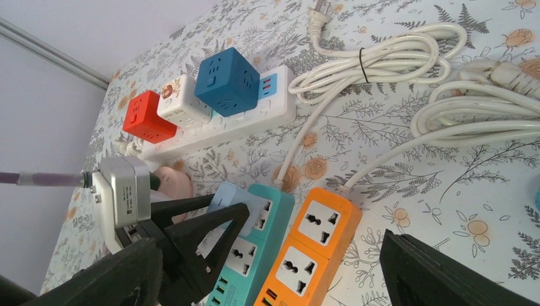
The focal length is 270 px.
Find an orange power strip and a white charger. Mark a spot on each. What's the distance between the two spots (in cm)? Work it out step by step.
Orange power strip: at (306, 264), depth: about 25.2 cm
White charger: at (183, 109), depth: about 37.6 cm
Gap in the image plane: about 22.4 cm
Depth gap = 37.6 - 25.2 = 12.4 cm
Total distance = sqrt(gap in the image plane^2 + depth gap^2) = sqrt(22.4^2 + 12.4^2) = 25.6 cm
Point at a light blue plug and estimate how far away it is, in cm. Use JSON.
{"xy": [229, 196], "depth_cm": 25.9}
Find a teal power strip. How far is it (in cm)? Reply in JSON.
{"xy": [253, 252], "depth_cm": 28.9}
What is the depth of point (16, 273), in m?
0.58
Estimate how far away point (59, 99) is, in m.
0.73
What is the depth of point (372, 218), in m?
0.26
